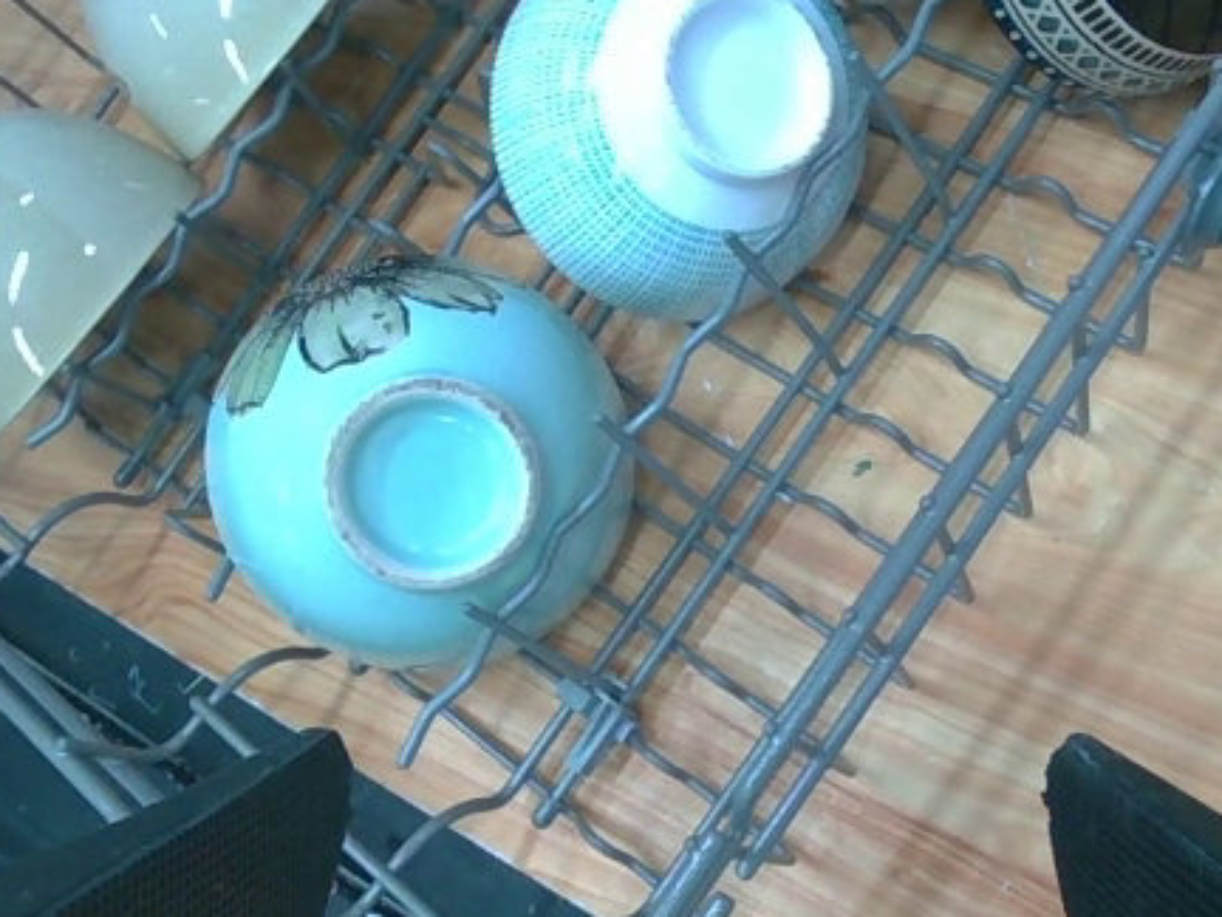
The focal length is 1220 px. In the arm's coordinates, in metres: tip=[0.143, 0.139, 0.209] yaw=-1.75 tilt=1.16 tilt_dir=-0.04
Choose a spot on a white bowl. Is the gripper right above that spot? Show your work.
White bowl: pixel (24, 225)
Going straight down, the gripper lands at: (931, 857)
Offset right in the picture ≈ -0.257 m
Offset up in the picture ≈ 0.186 m
Picture right, in the arm's axes = (cos(yaw), sin(yaw)) = (cos(-1.75), sin(-1.75)) = (-0.178, -0.984)
Picture up, in the arm's axes = (-sin(yaw), cos(yaw)) = (0.984, -0.178)
Move = offset right × picture right + offset up × picture up = -0.257 × (-0.178, -0.984) + 0.186 × (0.984, -0.178) = (0.229, 0.220) m
Goal = tip + move = (0.143, 0.139) + (0.229, 0.220) = (0.372, 0.359) m
Distance to move = √(0.229² + 0.220²) = 0.318 m
Lined up (within 0.02 m)? 0.318 ≥ 0.02, so no
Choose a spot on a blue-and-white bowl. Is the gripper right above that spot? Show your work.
Blue-and-white bowl: pixel (680, 97)
Going straight down, the gripper lands at: (931, 857)
Offset right in the picture ≈ -0.043 m
Offset up in the picture ≈ 0.182 m
Picture right, in the arm's axes = (cos(yaw), sin(yaw)) = (cos(-1.75), sin(-1.75)) = (-0.178, -0.984)
Picture up, in the arm's axes = (-sin(yaw), cos(yaw)) = (0.984, -0.178)
Move = offset right × picture right + offset up × picture up = -0.043 × (-0.178, -0.984) + 0.182 × (0.984, -0.178) = (0.187, 0.010) m
Goal = tip + move = (0.143, 0.139) + (0.187, 0.010) = (0.330, 0.149) m
Distance to move = √(0.187² + 0.010²) = 0.187 m
Lined up (within 0.02 m)? 0.187 ≥ 0.02, so no
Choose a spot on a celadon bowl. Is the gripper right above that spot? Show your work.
Celadon bowl: pixel (405, 448)
Going straight down, the gripper lands at: (931, 857)
Offset right in the picture ≈ -0.111 m
Offset up in the picture ≈ 0.094 m
Picture right, in the arm's axes = (cos(yaw), sin(yaw)) = (cos(-1.75), sin(-1.75)) = (-0.178, -0.984)
Picture up, in the arm's axes = (-sin(yaw), cos(yaw)) = (0.984, -0.178)
Move = offset right × picture right + offset up × picture up = -0.111 × (-0.178, -0.984) + 0.094 × (0.984, -0.178) = (0.112, 0.092) m
Goal = tip + move = (0.143, 0.139) + (0.112, 0.092) = (0.255, 0.231) m
Distance to move = √(0.112² + 0.092²) = 0.145 m
Lined up (within 0.02 m)? 0.145 ≥ 0.02, so no
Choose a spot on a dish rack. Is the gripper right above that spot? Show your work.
Dish rack: pixel (357, 174)
Going straight down, the gripper lands at: (931, 857)
Offset right in the picture ≈ -0.203 m
Offset up in the picture ≈ 0.250 m
Picture right, in the arm's axes = (cos(yaw), sin(yaw)) = (cos(-1.75), sin(-1.75)) = (-0.178, -0.984)
Picture up, in the arm's axes = (-sin(yaw), cos(yaw)) = (0.984, -0.178)
Move = offset right × picture right + offset up × picture up = -0.203 × (-0.178, -0.984) + 0.250 × (0.984, -0.178) = (0.282, 0.155) m
Goal = tip + move = (0.143, 0.139) + (0.282, 0.155) = (0.425, 0.294) m
Distance to move = √(0.282² + 0.155²) = 0.322 m
Lined up (within 0.02 m)? 0.322 ≥ 0.02, so no
